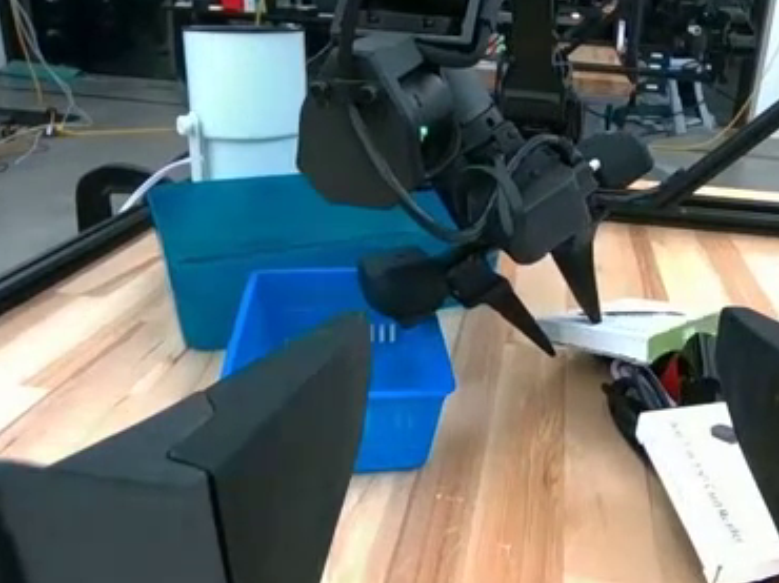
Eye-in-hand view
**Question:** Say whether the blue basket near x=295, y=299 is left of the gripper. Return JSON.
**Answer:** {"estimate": true}

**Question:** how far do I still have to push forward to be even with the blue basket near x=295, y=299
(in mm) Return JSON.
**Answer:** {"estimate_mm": 312}

